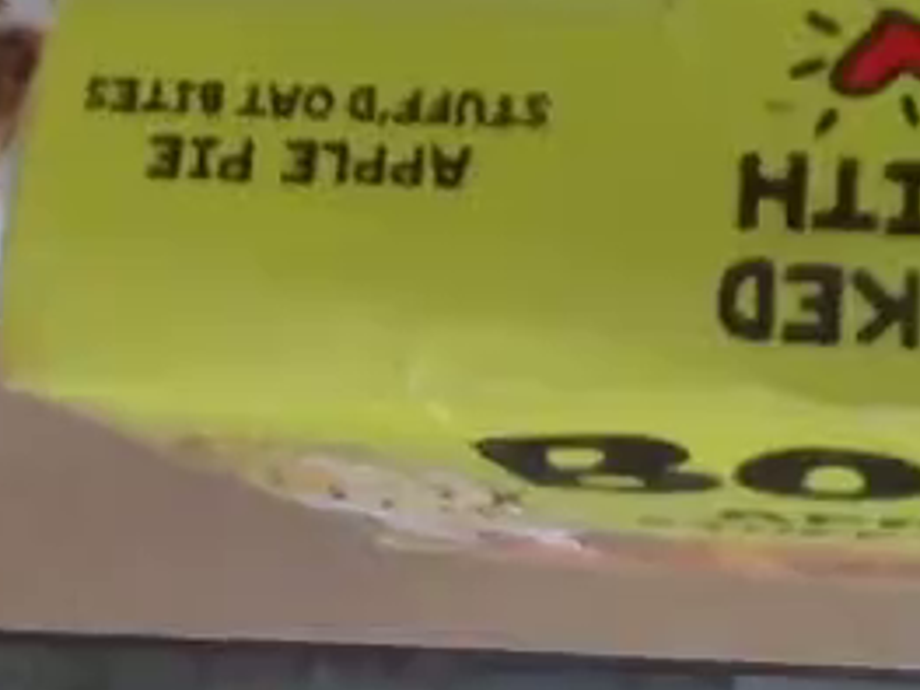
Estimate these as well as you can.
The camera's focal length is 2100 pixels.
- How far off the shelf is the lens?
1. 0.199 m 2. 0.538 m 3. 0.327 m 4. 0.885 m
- 3
